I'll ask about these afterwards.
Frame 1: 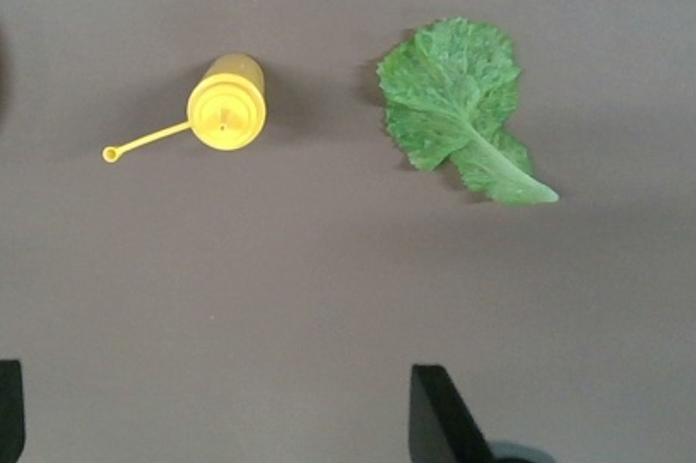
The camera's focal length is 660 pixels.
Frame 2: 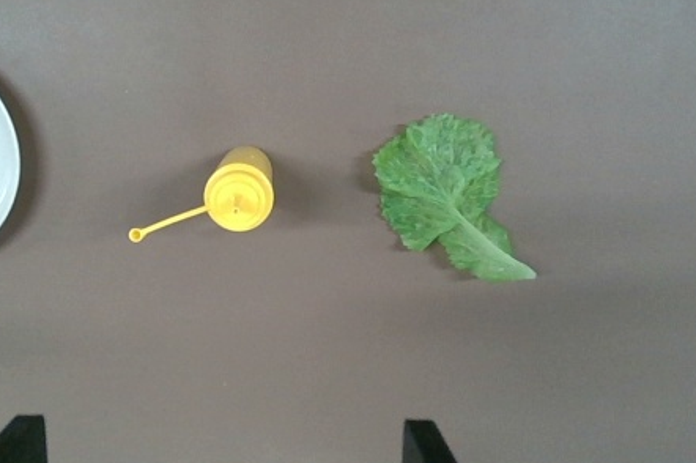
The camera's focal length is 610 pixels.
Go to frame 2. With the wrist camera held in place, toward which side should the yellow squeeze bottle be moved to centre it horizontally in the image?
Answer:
right
